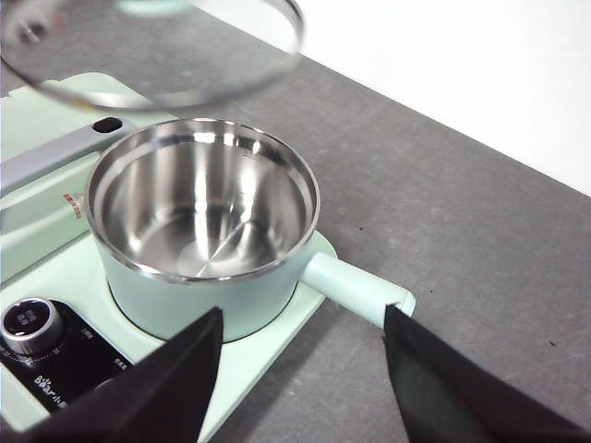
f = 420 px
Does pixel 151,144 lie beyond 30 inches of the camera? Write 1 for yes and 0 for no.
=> 0
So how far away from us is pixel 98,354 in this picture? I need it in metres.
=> roughly 0.284 metres
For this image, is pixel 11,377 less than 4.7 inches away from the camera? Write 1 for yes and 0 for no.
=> 0
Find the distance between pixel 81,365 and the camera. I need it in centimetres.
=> roughly 27.6 centimetres
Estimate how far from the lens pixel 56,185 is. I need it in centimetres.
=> roughly 32.4 centimetres
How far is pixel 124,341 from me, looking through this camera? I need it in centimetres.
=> roughly 29.5 centimetres
